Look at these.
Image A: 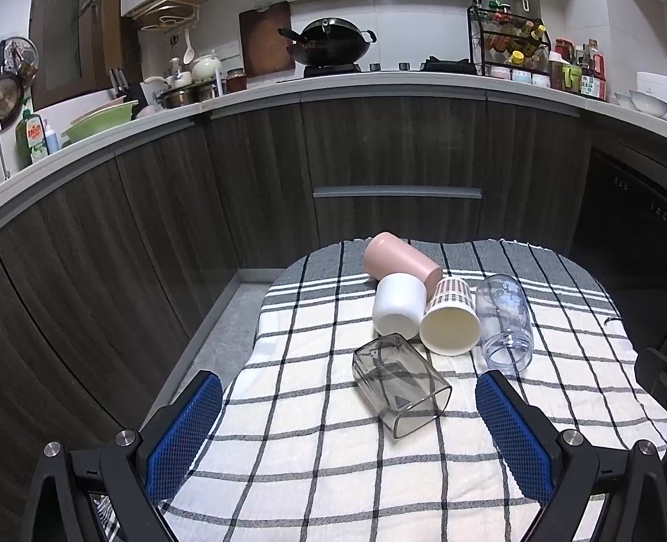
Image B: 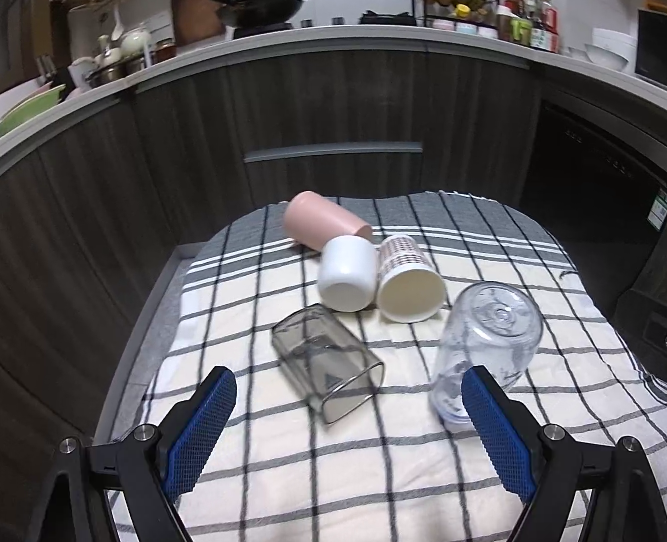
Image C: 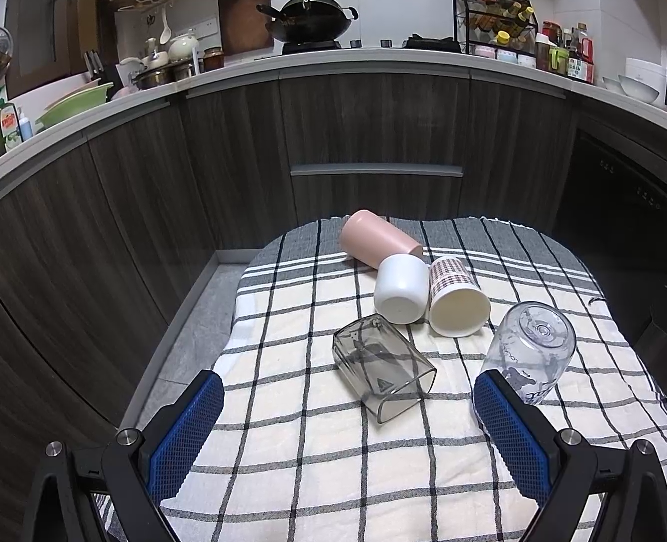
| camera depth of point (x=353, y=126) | 35.5 inches. |
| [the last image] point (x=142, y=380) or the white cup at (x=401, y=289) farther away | Point (x=142, y=380). |
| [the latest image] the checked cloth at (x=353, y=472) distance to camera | 9.0 inches. |
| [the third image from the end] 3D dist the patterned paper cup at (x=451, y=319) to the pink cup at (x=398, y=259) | 5.2 inches. |
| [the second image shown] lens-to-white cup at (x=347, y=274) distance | 12.4 inches. |
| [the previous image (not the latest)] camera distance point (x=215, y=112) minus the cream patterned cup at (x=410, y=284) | 21.2 inches. |
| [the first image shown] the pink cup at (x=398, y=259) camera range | 16.9 inches. |
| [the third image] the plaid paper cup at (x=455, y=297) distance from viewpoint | 12.5 inches. |
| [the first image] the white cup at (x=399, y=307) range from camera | 13.7 inches. |
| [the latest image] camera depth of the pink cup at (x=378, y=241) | 16.4 inches. |
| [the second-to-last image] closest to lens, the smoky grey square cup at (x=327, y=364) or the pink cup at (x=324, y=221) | The smoky grey square cup. |
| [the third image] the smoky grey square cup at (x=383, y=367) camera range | 10.2 inches. |
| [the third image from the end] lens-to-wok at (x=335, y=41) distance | 34.6 inches. |
